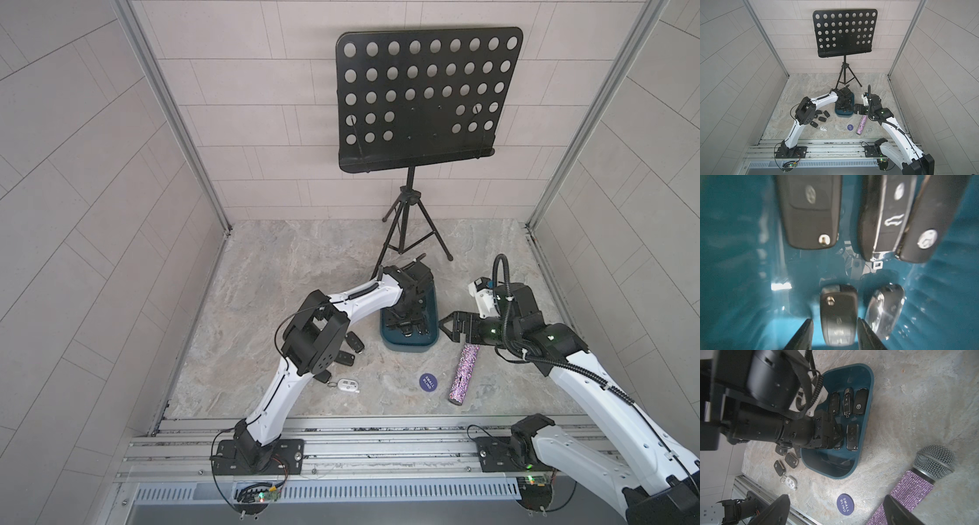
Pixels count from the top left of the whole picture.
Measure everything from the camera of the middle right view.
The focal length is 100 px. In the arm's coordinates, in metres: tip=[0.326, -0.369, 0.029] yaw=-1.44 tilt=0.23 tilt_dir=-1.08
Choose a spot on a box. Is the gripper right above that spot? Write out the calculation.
Box: at (781, 286)
Going straight down, the gripper lands at: (835, 321)
Error right in the picture ≈ -0.043 m
Error up in the picture ≈ 0.039 m
Picture right, in the arm's axes = (cos(yaw), sin(yaw)) = (cos(-1.44), sin(-1.44)) = (0.130, -0.991)
Picture up, in the arm's axes = (-sin(yaw), cos(yaw)) = (0.991, 0.130)
Move = error right × picture right + error up × picture up = -0.043 × (0.130, -0.991) + 0.039 × (0.991, 0.130) = (0.033, 0.048) m
New position = tip + move = (0.326, -0.369) + (0.033, 0.048) = (0.359, -0.321) m
Distance to move = √(0.033² + 0.048²) = 0.058 m
Lined up (within 0.02 m)? 0.058 ≥ 0.02, so no
